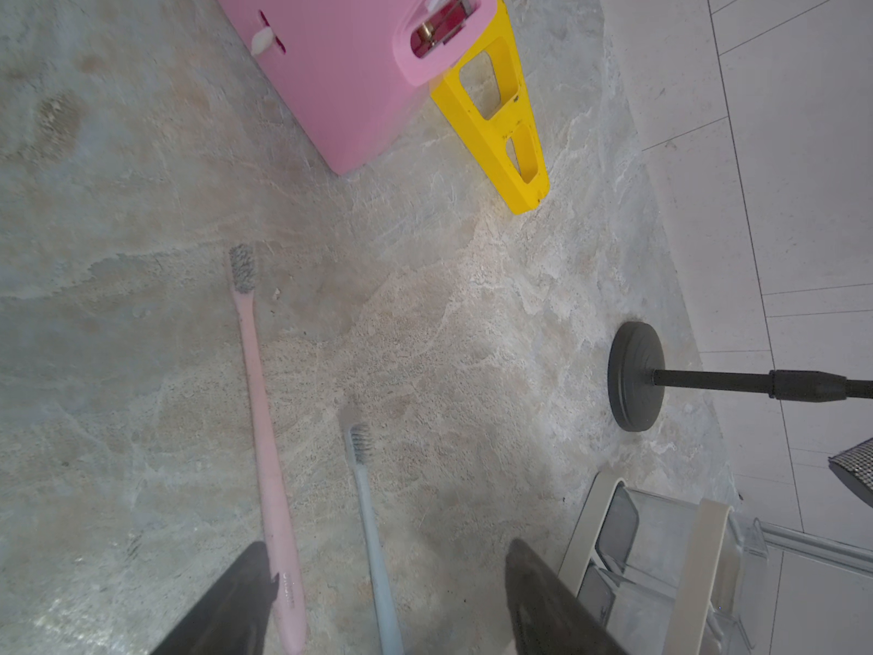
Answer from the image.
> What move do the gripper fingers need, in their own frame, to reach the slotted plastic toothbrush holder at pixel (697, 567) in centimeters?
right 22.6, down 17.0, forward 10.7
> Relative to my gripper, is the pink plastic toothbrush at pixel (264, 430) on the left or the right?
left
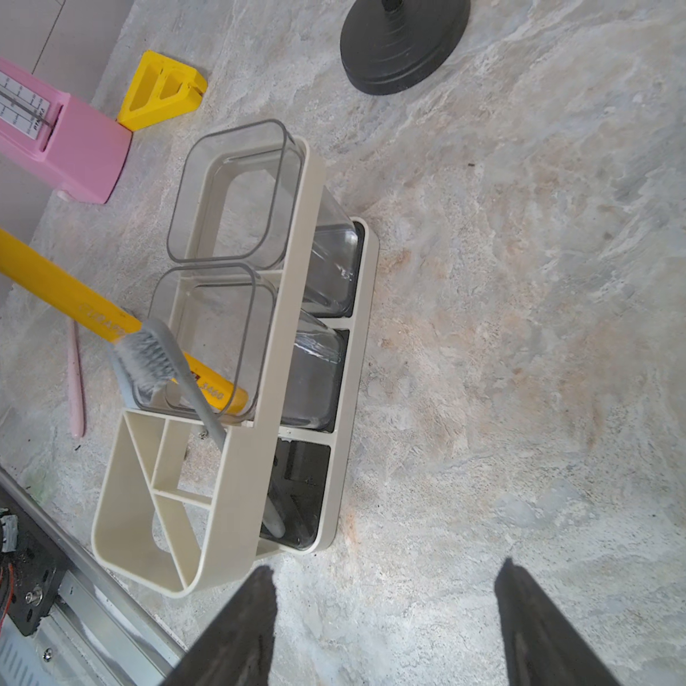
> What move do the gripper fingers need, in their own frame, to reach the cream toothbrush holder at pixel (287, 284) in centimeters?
left 5.5, up 3.0, forward 13.9
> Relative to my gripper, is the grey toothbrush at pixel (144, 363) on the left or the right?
left
